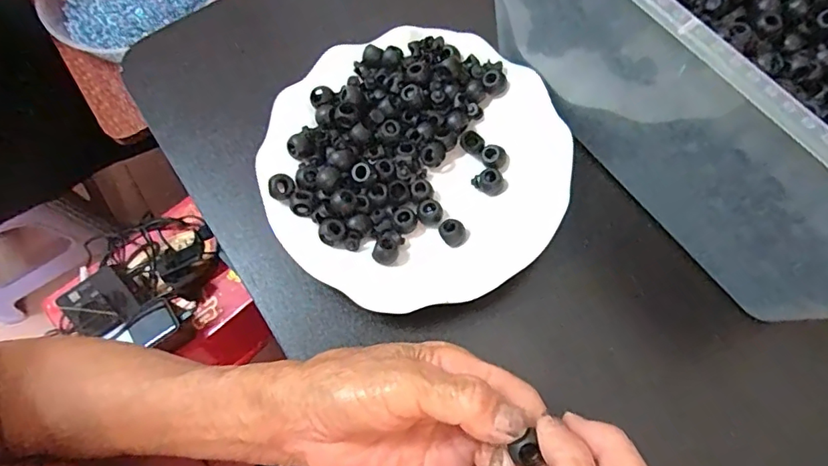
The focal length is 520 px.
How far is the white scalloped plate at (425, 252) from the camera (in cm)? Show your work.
Opposite edges: (255, 169), (572, 169)
Real span: about 19.5 cm
Span in pixels = 572 - 255 = 317 px
Depth = focal length * real span / span in pixels = 520 * 19.5 / 317 = 32.0 cm
